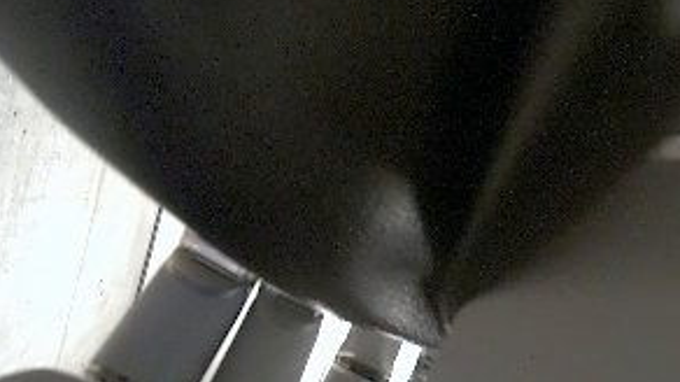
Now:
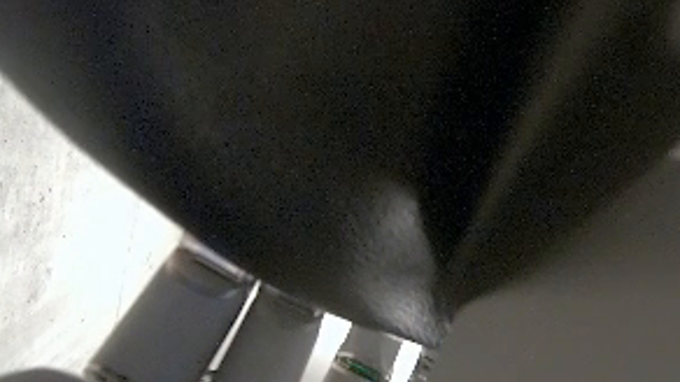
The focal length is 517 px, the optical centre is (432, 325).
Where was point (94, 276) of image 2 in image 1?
[37, 306]
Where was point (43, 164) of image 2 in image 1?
out of view
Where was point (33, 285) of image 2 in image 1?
out of view
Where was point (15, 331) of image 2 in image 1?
out of view
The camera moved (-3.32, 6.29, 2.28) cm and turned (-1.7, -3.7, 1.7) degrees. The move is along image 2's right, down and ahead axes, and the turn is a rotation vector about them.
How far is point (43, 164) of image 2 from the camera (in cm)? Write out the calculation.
In image 1: out of view, so can't triangulate
Estimated depth ≈ 97.4 cm
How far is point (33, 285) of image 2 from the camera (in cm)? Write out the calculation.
In image 1: out of view, so can't triangulate
Estimated depth ≈ 105.2 cm
